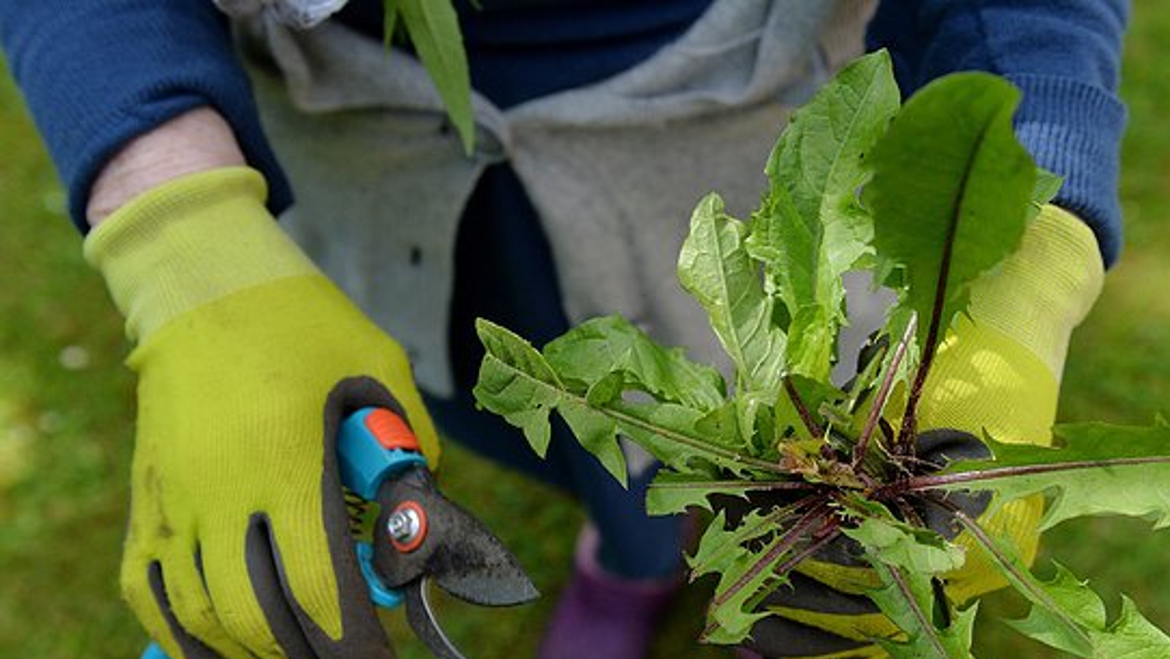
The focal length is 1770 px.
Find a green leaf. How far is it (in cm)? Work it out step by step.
Location: (823, 204)
Edge pixels: (788, 368), (849, 65)
Apparent span = √((849 - 788)² + (368 - 65)²) = 309 px
Real span ≈ 11.2 cm
Distance from the camera = focal length × real span / apparent span = 1770 × 11.2 / 309 = 64.2 cm
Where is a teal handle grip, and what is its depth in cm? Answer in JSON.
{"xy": [359, 474], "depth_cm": 72.8}
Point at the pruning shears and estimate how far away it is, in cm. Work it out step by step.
Location: (406, 543)
Edge pixels: (350, 521), (532, 582)
Apparent span = √((532 - 350)² + (582 - 521)²) = 192 px
Real span ≈ 7.6 cm
Distance from the camera = focal length × real span / apparent span = 1770 × 7.6 / 192 = 70.1 cm
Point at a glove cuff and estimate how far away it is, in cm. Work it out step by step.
Location: (191, 247)
Edge pixels: (102, 273), (275, 221)
Apparent span = √((275 - 102)² + (273 - 221)²) = 181 px
Real span ≈ 7.6 cm
Distance from the camera = focal length × real span / apparent span = 1770 × 7.6 / 181 = 74.3 cm
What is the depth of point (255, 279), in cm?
75.3
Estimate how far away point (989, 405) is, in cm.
67.9
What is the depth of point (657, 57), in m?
0.791
